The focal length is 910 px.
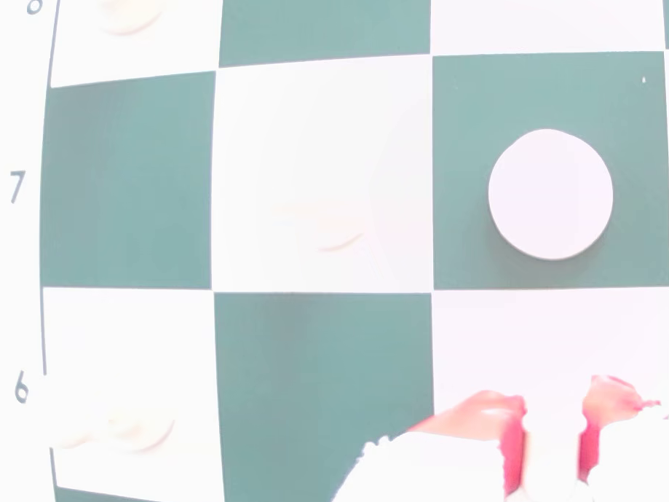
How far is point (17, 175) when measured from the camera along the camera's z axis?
0.162 metres

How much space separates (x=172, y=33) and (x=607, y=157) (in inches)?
3.10

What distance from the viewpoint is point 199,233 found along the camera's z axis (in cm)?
15.1

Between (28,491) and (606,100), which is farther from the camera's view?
(28,491)

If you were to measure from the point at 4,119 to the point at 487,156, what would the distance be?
0.095m

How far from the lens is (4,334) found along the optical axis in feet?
0.531

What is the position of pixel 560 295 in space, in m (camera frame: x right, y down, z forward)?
(0.035, 0.007, 0.136)

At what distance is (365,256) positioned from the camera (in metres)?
0.144

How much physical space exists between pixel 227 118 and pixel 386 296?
41 millimetres

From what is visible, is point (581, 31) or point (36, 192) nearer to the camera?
point (581, 31)

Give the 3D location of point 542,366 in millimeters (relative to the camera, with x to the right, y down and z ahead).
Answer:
(32, 18, 136)

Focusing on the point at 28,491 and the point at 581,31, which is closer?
the point at 581,31

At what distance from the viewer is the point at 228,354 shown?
0.150m

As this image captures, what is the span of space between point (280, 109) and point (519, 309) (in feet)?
0.168

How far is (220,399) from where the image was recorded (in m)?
0.150

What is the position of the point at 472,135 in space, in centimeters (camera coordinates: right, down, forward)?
(2.2, -1.8, 14.0)

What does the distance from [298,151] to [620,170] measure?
0.171ft

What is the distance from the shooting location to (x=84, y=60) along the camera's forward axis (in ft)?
0.522

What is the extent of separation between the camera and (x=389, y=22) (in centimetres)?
14.4

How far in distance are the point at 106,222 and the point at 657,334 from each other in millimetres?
96

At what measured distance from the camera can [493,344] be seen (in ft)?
0.454
